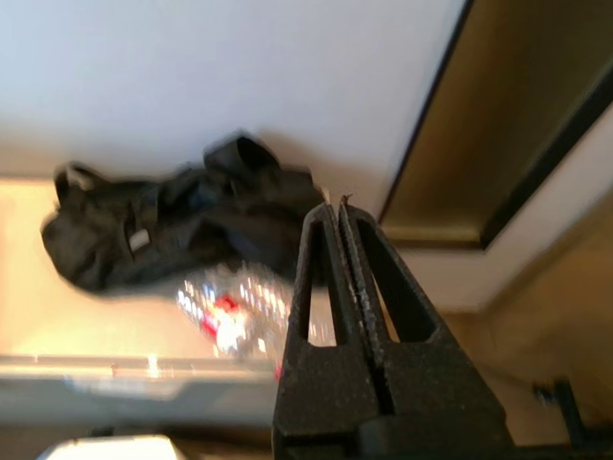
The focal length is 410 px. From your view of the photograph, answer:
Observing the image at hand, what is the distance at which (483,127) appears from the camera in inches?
26.85

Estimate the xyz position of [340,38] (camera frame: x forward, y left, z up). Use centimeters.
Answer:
(54.2, -4.3, 25.1)

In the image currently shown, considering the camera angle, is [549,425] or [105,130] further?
[549,425]

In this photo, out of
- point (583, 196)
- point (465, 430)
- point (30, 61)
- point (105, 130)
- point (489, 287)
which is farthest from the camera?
point (489, 287)

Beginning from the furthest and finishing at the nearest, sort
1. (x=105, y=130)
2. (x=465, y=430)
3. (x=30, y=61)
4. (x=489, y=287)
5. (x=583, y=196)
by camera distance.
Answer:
(x=489, y=287)
(x=583, y=196)
(x=105, y=130)
(x=30, y=61)
(x=465, y=430)

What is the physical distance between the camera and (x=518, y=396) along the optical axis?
53.64 inches

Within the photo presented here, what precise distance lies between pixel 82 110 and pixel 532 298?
153.2cm

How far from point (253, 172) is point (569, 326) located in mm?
1382

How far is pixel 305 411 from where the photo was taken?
71mm

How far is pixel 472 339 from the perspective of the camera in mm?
1416

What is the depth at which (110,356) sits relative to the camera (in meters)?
0.600

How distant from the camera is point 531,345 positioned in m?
1.444

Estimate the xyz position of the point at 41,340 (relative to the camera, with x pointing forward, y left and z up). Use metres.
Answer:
(0.600, 0.407, -0.170)

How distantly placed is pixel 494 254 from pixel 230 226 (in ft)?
2.362

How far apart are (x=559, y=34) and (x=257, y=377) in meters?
0.619

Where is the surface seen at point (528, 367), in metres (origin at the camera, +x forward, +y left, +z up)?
(1.411, -0.739, -0.461)

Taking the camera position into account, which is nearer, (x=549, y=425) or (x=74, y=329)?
(x=74, y=329)

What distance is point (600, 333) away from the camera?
1487mm

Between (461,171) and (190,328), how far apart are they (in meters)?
0.553

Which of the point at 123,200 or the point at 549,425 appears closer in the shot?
the point at 123,200

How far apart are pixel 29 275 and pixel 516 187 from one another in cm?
89.6

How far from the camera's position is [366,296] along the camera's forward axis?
0.092 metres

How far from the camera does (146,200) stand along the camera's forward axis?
0.648 m
